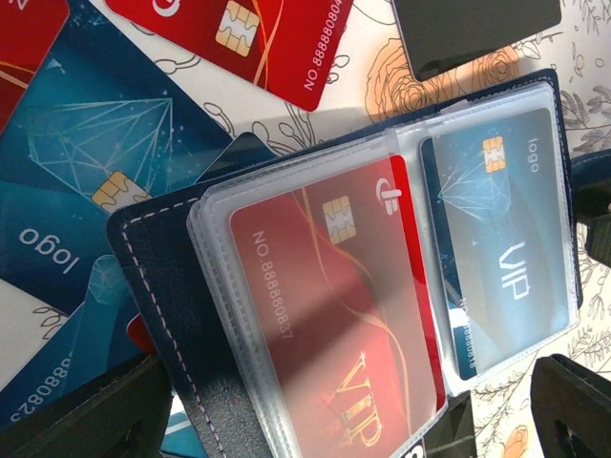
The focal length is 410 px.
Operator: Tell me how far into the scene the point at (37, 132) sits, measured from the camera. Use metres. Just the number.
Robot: 0.087
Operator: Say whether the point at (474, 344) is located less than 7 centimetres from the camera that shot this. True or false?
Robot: False
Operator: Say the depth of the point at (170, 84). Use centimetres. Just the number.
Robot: 9.7
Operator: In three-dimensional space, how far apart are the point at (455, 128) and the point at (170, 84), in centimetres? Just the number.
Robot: 7.9
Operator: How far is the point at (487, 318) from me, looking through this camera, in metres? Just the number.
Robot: 0.136
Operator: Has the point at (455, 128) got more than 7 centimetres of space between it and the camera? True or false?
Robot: True
